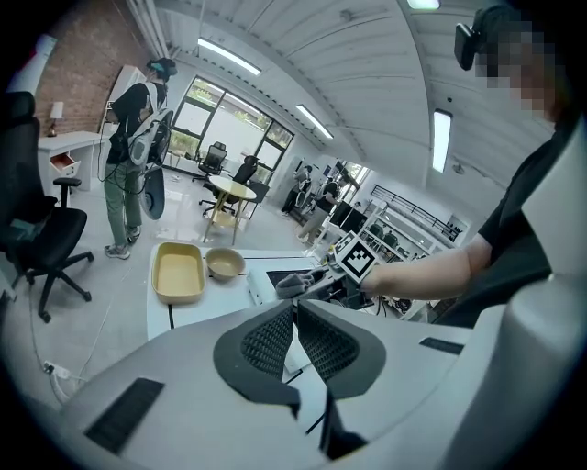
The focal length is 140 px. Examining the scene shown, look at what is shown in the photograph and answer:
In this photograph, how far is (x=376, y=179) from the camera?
5.23 meters

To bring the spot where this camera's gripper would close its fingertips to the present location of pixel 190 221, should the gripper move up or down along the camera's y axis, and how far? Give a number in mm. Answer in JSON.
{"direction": "up", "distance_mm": 223}

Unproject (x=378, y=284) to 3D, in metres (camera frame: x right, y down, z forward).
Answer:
(0.174, 0.106, 0.253)

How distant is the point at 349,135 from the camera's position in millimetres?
3080

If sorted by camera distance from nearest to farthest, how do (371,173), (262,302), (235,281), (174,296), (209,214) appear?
(174,296) → (262,302) → (235,281) → (209,214) → (371,173)

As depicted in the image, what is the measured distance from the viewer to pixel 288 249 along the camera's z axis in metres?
2.69

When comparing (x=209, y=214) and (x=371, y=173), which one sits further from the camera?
(x=371, y=173)

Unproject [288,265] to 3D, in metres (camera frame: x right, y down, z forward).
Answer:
(-0.028, 0.146, 0.611)

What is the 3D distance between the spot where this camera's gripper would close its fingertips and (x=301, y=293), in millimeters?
177

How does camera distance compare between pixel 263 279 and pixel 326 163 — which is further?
pixel 326 163

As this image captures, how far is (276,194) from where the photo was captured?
15.880ft

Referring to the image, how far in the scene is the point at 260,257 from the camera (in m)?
0.56

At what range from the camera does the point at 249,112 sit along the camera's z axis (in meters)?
3.31

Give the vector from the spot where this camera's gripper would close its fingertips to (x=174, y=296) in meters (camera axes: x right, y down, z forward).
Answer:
(-0.247, 0.074, 0.101)

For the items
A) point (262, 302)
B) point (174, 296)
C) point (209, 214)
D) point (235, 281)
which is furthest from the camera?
point (209, 214)

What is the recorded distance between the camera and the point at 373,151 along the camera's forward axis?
10.735 ft

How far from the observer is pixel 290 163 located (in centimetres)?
447.5

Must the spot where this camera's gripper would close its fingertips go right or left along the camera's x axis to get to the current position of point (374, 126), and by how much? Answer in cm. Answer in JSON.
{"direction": "right", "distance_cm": 164.4}

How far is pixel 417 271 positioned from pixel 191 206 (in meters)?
2.83

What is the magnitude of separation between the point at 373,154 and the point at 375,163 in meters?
0.36

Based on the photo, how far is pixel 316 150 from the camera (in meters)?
5.00

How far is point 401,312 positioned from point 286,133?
6384mm

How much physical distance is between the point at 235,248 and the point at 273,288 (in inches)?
66.95

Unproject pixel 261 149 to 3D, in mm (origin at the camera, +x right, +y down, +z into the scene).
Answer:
(-1128, -2888, 4262)

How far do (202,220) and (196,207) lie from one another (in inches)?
17.36

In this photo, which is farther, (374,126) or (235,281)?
(374,126)

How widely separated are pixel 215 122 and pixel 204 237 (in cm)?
365.5
